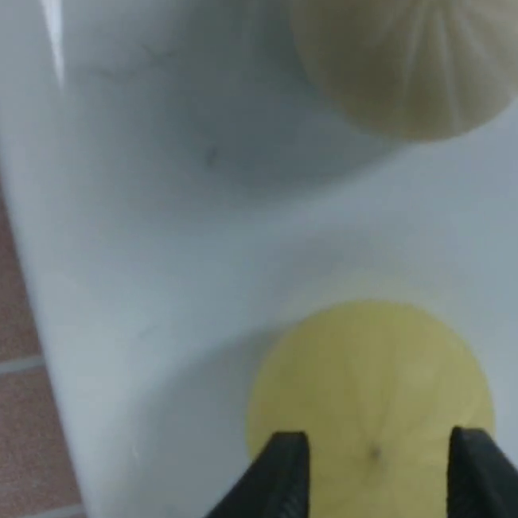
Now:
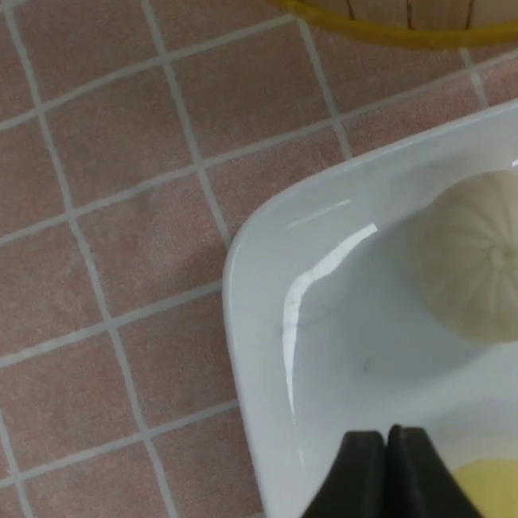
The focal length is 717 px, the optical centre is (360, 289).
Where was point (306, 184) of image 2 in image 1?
out of view
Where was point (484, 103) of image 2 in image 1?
out of view
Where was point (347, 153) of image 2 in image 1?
out of view
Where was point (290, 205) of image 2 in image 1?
out of view
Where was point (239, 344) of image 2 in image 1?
[6, 90]
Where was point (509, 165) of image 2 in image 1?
out of view
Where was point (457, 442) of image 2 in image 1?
[332, 276]
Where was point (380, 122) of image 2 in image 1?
out of view
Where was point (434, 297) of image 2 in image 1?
[321, 46]
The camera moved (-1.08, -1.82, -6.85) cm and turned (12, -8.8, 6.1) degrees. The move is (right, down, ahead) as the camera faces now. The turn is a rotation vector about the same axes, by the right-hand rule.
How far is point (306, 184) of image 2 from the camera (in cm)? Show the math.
Match in image 1: out of view, so can't triangulate
Depth ≈ 22.1 cm
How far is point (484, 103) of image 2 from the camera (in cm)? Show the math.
Match in image 1: out of view, so can't triangulate
Depth ≈ 23.6 cm
